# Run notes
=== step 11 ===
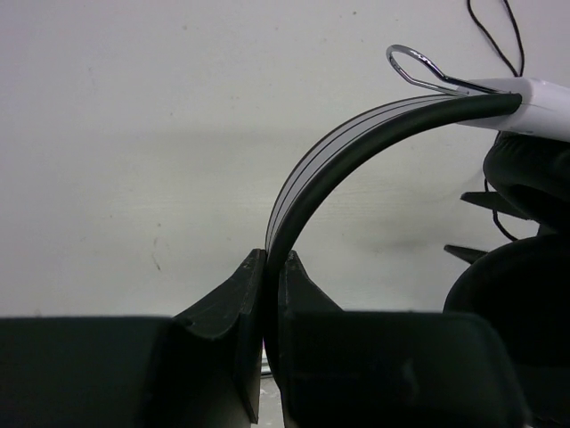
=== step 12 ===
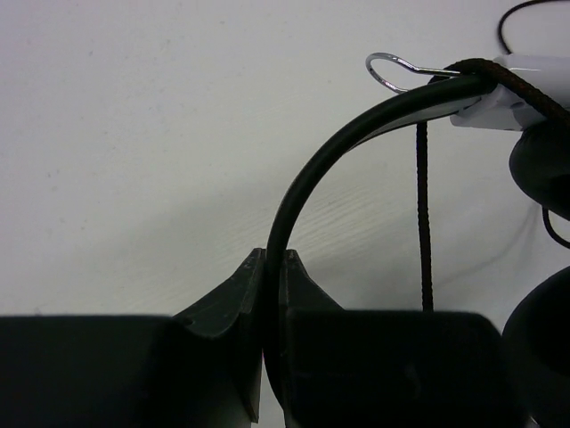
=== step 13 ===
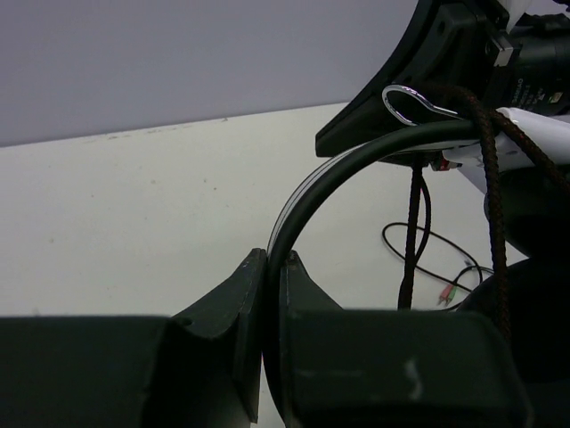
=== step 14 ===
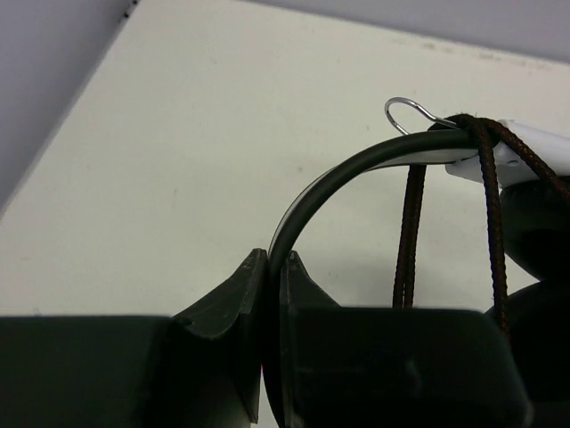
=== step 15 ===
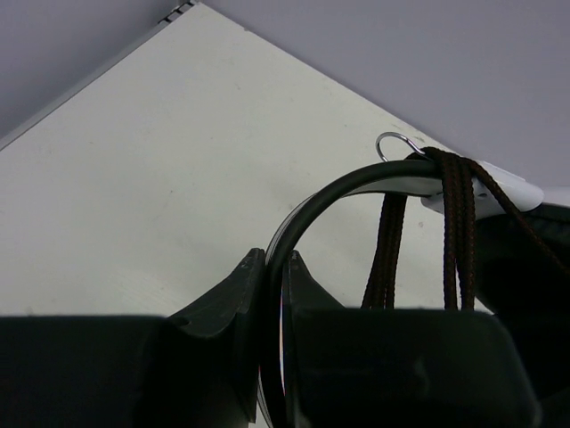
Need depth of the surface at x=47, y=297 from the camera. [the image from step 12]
It's roughly 27.2 centimetres from the lens.
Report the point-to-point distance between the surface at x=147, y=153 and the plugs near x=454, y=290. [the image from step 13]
Around 59.6 centimetres.
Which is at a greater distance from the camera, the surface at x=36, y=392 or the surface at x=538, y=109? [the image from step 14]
The surface at x=538, y=109, I'd say.
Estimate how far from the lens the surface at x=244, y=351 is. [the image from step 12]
Somewhere near 8.1 centimetres.
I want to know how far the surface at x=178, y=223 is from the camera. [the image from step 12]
The depth is 29.7 centimetres.
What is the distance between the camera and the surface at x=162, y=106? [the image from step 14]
About 43.8 centimetres from the camera.
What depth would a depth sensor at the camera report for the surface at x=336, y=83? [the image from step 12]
I'd say 35.1 centimetres.
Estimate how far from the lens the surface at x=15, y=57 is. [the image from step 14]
39.7 centimetres or so.
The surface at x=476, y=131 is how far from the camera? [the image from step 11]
Maybe 54.9 centimetres.
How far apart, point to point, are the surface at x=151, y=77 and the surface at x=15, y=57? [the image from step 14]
The distance is about 14.7 centimetres.
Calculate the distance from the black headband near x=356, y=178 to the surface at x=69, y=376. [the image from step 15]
It comes to 12.2 centimetres.
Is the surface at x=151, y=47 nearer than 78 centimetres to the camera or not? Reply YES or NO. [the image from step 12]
YES.
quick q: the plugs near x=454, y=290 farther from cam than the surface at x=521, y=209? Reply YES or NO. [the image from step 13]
YES.
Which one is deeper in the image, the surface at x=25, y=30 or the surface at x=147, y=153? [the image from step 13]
I think the surface at x=147, y=153.
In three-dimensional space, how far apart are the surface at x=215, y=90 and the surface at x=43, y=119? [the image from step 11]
About 22.6 centimetres apart.
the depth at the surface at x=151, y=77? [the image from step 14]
45.7 centimetres, roughly.
